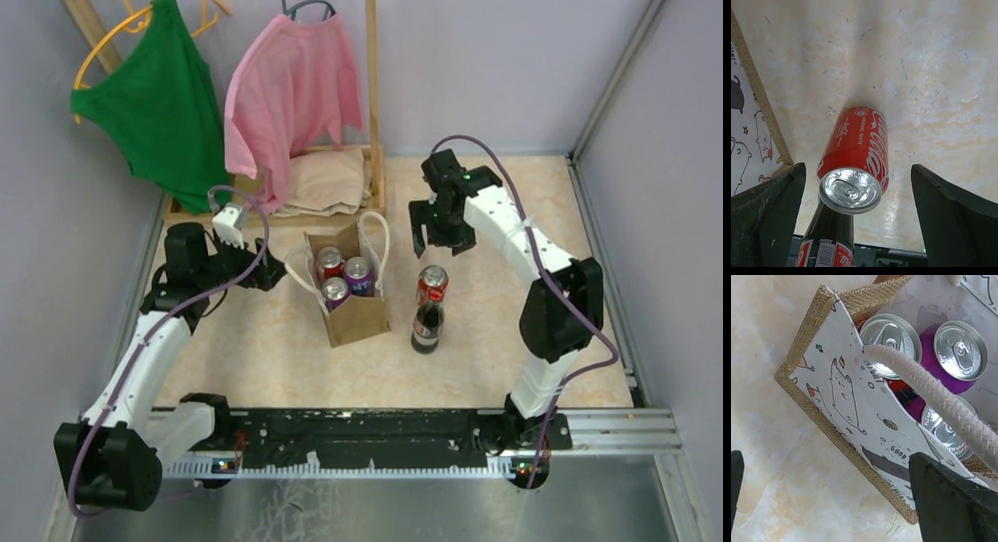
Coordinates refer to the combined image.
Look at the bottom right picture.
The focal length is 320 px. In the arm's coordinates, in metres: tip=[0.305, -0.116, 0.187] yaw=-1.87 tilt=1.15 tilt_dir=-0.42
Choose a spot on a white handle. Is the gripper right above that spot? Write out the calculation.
White handle: pixel (965, 436)
Where the gripper would land: (784, 484)
Gap right in the image ≈ 0.042 m
Gap up in the image ≈ 0.003 m
Image right, in the arm's axes = (cos(yaw), sin(yaw)) = (cos(-1.87), sin(-1.87)) = (-0.295, -0.956)
Image up, in the arm's axes = (-sin(yaw), cos(yaw)) = (0.956, -0.295)
Move = gap right × image right + gap up × image up = 0.042 × (-0.295, -0.956) + 0.003 × (0.956, -0.295) = (-0.010, -0.041) m
Target = tip + move = (0.305, -0.116) + (-0.010, -0.041) = (0.295, -0.157) m
Distance to move = √((-0.010)² + (-0.041)²) = 0.042 m
Lined up (within 0.02 m)? 0.042 ≥ 0.02, so no
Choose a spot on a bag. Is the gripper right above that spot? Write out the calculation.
Bag: pixel (844, 396)
Where the gripper would land: (784, 484)
Gap right in the image ≈ 0.033 m
Gap up in the image ≈ 0.059 m
Image right, in the arm's axes = (cos(yaw), sin(yaw)) = (cos(-1.87), sin(-1.87)) = (-0.295, -0.956)
Image up, in the arm's axes = (-sin(yaw), cos(yaw)) = (0.956, -0.295)
Move = gap right × image right + gap up × image up = 0.033 × (-0.295, -0.956) + 0.059 × (0.956, -0.295) = (0.047, -0.049) m
Target = tip + move = (0.305, -0.116) + (0.047, -0.049) = (0.352, -0.165) m
Distance to move = √(0.047² + (-0.049)²) = 0.068 m
Lined up (within 0.02 m)? 0.068 ≥ 0.02, so no
